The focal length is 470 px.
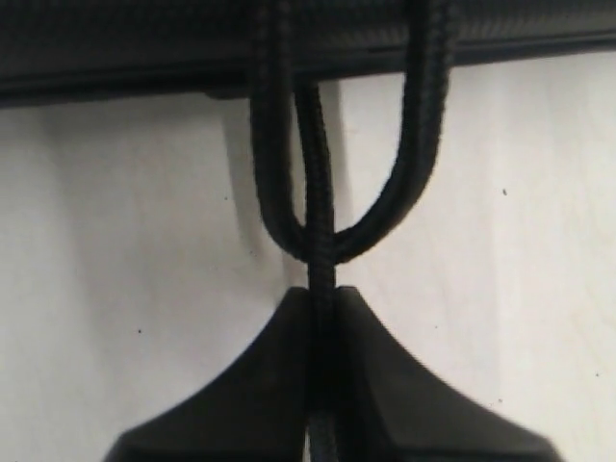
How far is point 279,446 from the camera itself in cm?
5.2

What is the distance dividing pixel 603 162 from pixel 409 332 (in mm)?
89

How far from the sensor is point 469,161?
0.15 metres

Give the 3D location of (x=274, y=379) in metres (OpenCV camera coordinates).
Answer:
(-0.005, 0.026, 0.074)

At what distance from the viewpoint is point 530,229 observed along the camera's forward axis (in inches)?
6.42

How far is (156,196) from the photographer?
0.13 m

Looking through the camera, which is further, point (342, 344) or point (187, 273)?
point (187, 273)

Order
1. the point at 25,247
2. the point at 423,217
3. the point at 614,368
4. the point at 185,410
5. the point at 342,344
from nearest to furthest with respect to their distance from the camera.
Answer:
the point at 185,410 < the point at 342,344 < the point at 25,247 < the point at 423,217 < the point at 614,368

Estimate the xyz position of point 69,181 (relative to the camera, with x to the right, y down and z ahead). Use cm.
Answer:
(-6.4, -0.8, 12.9)

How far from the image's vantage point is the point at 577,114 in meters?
0.16

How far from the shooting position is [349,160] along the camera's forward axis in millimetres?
145

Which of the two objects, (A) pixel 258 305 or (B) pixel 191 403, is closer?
(B) pixel 191 403

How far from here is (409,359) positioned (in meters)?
0.08

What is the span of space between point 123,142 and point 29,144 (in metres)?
0.02

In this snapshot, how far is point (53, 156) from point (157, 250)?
37 mm

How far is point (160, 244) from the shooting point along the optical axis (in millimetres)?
137

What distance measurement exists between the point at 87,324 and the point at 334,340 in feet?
0.26

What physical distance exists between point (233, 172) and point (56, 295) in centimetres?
6.0

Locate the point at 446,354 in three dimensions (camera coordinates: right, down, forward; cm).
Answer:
(4.8, 4.9, 16.5)

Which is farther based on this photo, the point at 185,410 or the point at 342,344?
the point at 342,344

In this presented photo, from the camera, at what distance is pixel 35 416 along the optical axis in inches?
5.44

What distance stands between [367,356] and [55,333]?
9.8 centimetres

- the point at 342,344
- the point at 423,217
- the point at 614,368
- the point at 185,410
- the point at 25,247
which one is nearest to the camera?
the point at 185,410
